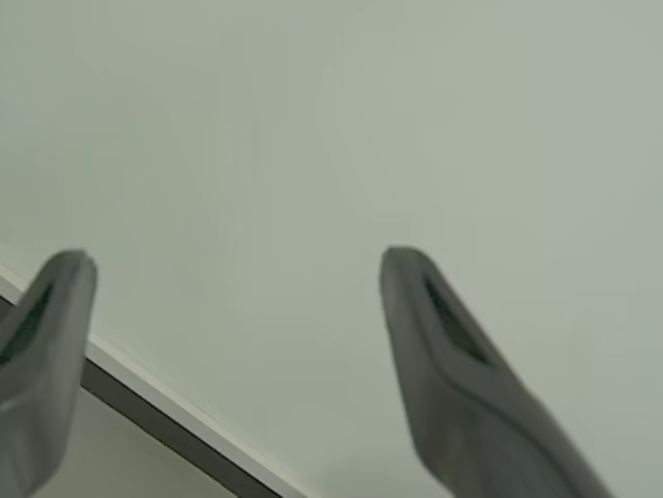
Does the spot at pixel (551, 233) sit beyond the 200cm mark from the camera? No.
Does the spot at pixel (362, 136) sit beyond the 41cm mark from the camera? Yes.
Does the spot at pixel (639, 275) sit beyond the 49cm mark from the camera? Yes.
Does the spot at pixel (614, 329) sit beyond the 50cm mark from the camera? Yes.
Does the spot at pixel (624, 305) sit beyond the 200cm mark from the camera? No.
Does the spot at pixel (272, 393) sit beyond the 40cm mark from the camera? Yes.
